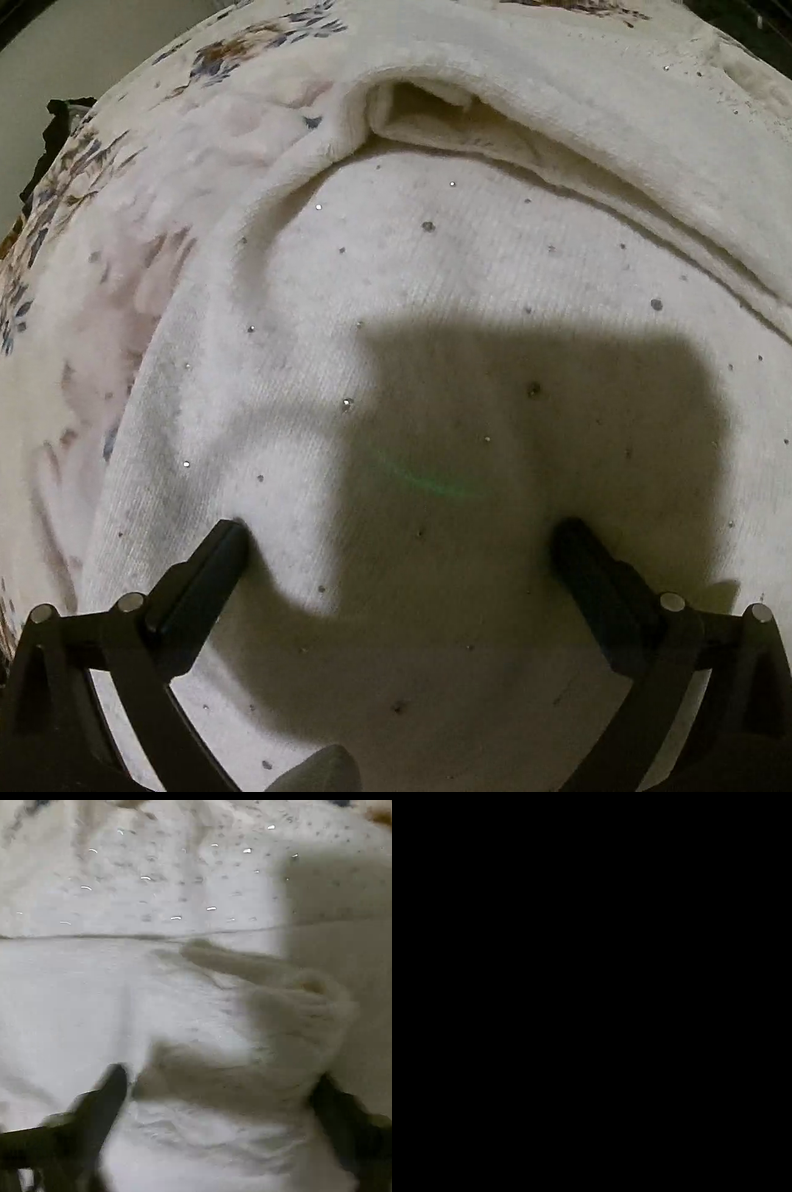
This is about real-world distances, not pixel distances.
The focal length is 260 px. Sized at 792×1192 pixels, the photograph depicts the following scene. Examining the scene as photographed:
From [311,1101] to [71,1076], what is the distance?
0.351 ft

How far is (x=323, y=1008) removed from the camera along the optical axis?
73 mm

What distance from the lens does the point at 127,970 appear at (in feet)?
0.311

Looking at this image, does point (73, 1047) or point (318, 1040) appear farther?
point (73, 1047)

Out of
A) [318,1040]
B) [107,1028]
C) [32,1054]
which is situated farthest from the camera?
[32,1054]

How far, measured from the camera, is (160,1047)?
92 millimetres

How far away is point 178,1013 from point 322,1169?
8.2 centimetres

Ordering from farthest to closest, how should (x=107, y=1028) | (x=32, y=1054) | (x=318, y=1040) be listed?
(x=32, y=1054) > (x=107, y=1028) > (x=318, y=1040)

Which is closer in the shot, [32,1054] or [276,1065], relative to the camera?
[276,1065]

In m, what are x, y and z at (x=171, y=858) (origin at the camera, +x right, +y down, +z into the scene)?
(-0.010, -0.051, 0.087)

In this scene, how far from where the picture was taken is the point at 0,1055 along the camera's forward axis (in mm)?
152

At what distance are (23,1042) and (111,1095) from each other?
9.0cm

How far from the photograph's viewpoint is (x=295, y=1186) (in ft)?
0.257

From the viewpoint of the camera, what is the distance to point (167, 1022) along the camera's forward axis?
0.295 ft

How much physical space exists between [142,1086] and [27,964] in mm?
98

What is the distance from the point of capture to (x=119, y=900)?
9.6cm

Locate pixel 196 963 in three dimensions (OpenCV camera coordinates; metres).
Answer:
(0.000, -0.011, 0.086)

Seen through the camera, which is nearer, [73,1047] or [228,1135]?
[228,1135]

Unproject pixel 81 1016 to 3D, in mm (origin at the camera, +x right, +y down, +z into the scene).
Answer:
(-50, 9, 106)

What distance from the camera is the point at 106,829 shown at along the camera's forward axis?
0.098 metres

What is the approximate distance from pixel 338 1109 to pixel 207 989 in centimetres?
5.8

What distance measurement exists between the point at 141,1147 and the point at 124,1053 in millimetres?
45

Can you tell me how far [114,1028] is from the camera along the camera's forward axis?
9.9cm
